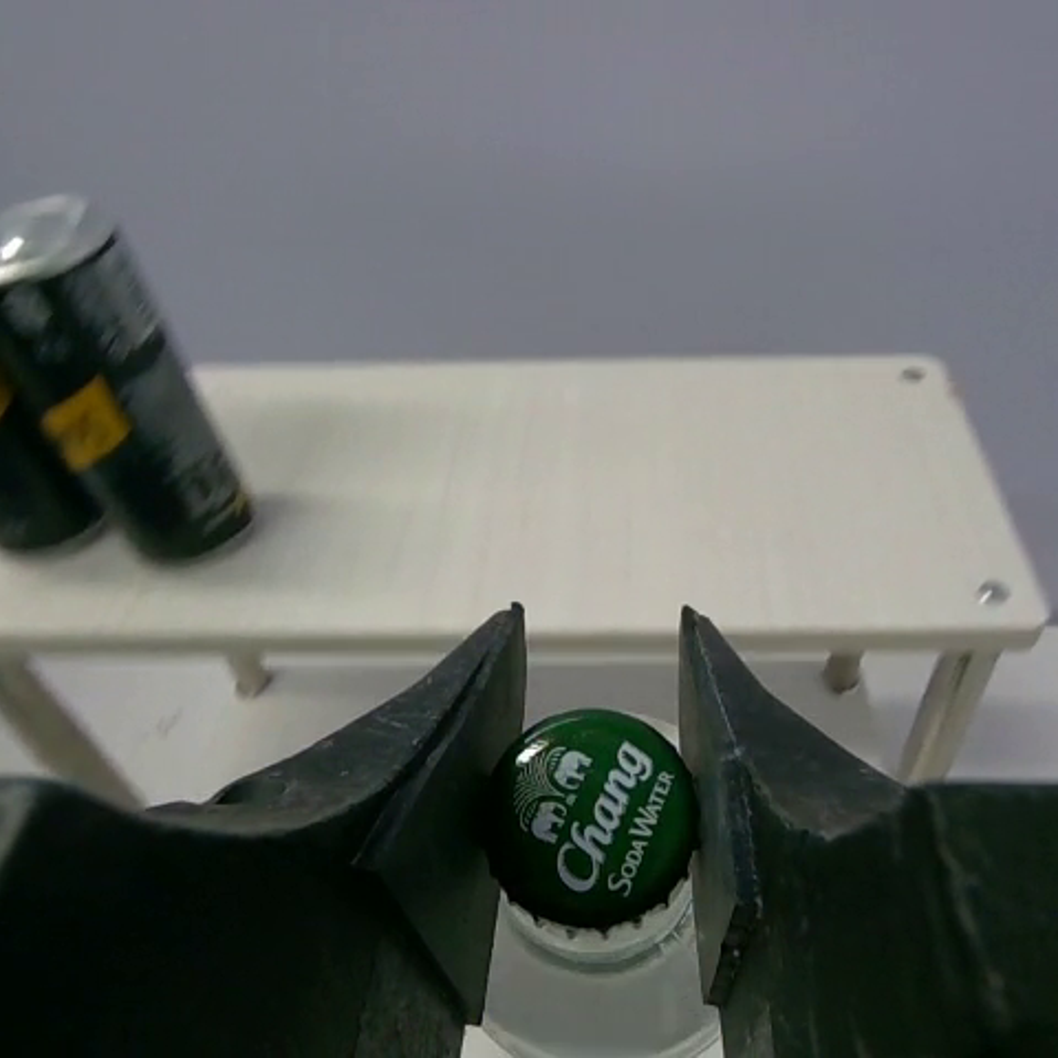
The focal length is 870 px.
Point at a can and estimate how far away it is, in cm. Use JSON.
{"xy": [42, 270], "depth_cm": 28.9}
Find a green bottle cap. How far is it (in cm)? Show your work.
Position in the image: (591, 843)
Edges: (586, 925), (600, 710)
Size in pixels = sqrt((600 - 586)^2 + (925 - 710)^2) = 215 px
Actual size: about 2.6 cm
Distance from the camera = focal length * actual size / size in pixels = 870 * 2.6 / 215 = 10.5 cm
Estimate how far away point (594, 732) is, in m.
0.110
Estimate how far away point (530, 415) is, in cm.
46.1
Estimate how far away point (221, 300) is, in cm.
63.8
